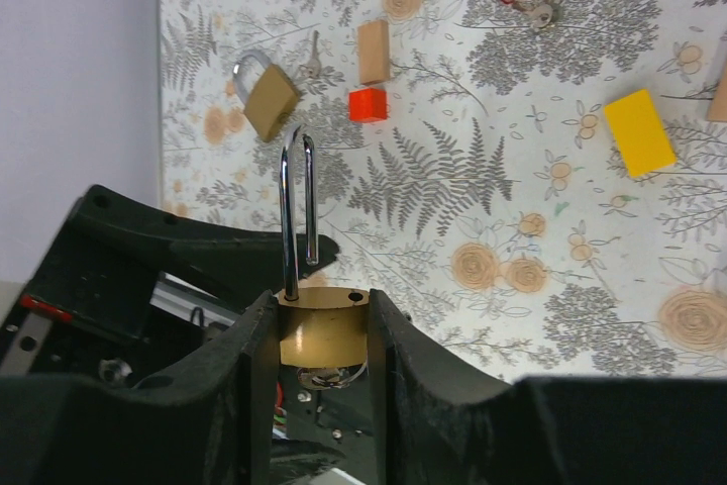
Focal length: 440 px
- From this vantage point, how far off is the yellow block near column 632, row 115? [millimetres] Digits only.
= 272
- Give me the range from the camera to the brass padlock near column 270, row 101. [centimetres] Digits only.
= 46.1
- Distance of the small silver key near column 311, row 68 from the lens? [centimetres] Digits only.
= 44.0
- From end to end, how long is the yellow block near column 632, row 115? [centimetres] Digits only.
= 4.9
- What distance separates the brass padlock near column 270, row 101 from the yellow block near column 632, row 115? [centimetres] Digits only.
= 32.3
